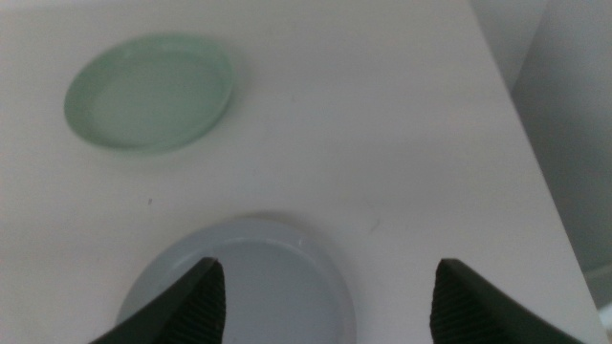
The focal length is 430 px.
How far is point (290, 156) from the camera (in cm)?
44.5
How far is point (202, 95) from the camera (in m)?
0.502
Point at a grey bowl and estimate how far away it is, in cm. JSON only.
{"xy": [244, 281], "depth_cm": 36.9}
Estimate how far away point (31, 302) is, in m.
0.374
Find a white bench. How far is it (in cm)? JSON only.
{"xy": [382, 125], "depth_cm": 45.8}
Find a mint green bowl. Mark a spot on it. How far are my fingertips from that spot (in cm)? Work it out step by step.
Where the fingertips would meet: at (330, 287), depth ~ 11.9 cm
Mint green bowl: at (149, 92), depth ~ 50.9 cm
Forward = object depth - fingertip depth = 50.9 - 11.9 = 39.0 cm
Right of the fingertips ~ -19.0 cm
Down from the fingertips ~ -12.5 cm
Straight-line distance = sqrt(forward**2 + right**2 + down**2) = sqrt(39.0**2 + (-19.0)**2 + (-12.5)**2) = 45.1 cm
